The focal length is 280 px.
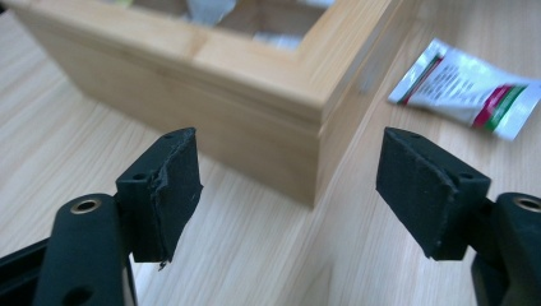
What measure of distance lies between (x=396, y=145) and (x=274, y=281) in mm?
98

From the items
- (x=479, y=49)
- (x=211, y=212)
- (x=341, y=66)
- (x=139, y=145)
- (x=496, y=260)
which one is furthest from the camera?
(x=479, y=49)

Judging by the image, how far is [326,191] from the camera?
0.174 metres

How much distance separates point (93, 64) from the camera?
7.07 inches

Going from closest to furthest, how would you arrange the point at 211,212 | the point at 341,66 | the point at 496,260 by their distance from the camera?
the point at 496,260
the point at 341,66
the point at 211,212

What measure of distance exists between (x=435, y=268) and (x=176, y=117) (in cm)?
16.9

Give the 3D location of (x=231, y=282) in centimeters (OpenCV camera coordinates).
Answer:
(-2.1, 7.0, 14.8)

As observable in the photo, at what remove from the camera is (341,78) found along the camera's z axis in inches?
4.25

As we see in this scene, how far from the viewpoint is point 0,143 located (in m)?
0.223

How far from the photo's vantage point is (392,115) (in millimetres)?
204

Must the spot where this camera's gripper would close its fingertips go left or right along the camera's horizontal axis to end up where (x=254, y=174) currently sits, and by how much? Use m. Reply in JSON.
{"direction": "left", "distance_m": 0.020}

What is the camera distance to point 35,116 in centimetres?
23.8

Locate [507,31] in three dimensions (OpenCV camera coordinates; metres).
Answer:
(0.212, -0.110, 0.247)

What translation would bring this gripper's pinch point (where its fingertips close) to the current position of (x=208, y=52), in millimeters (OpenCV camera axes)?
(-37, -47, 11)

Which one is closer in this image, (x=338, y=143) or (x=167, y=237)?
(x=167, y=237)

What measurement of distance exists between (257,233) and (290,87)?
93 millimetres

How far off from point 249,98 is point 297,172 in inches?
1.81

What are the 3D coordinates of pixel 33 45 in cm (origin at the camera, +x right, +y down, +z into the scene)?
(-26.4, -12.1, 30.7)

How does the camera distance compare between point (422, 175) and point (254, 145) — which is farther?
point (254, 145)

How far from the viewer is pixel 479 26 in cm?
25.5

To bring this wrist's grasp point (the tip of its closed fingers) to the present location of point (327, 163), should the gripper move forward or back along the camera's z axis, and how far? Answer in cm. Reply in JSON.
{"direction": "forward", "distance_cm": 3.4}

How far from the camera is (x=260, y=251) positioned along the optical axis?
0.156 metres

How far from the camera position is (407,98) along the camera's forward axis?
0.202m

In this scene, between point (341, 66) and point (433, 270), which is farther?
point (433, 270)

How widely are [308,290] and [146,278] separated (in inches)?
3.51

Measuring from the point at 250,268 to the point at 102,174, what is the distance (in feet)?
0.416

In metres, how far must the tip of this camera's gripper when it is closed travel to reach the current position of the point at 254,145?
0.038
